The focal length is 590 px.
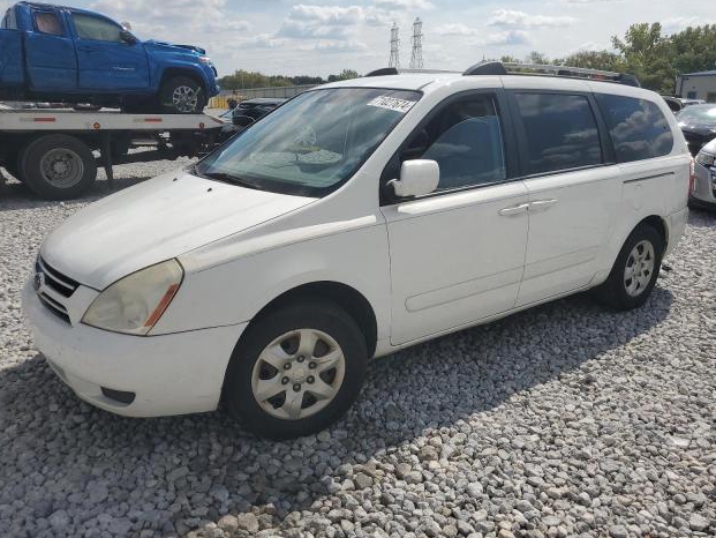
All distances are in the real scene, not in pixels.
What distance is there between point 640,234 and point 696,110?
997 cm

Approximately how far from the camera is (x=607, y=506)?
2.60 m

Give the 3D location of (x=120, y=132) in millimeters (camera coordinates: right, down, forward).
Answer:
(-3919, -2254, 9755)

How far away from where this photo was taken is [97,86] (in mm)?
9922

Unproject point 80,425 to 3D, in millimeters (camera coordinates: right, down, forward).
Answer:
(-1427, 802, 3031)

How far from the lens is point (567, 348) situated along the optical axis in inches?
162

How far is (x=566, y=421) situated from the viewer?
3.23 meters

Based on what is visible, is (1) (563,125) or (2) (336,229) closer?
(2) (336,229)

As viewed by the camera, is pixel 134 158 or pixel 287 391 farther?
pixel 134 158

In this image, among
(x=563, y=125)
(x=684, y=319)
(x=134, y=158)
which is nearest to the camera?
(x=563, y=125)

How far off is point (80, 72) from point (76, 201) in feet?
7.19

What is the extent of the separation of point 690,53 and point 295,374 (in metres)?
83.4

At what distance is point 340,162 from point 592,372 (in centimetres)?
212

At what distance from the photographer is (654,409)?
11.1ft

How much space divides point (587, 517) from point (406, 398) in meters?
1.17

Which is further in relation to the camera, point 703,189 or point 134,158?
point 134,158

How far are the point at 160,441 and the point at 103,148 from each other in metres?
7.96

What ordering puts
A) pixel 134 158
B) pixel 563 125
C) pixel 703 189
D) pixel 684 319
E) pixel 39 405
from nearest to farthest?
pixel 39 405 < pixel 563 125 < pixel 684 319 < pixel 703 189 < pixel 134 158

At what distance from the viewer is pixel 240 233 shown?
2.66 metres

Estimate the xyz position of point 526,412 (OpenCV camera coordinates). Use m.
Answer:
(0.94, 0.80, 3.30)

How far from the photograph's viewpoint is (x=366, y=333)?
10.3 ft

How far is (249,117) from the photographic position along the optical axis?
15771 mm

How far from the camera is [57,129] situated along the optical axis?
892 cm
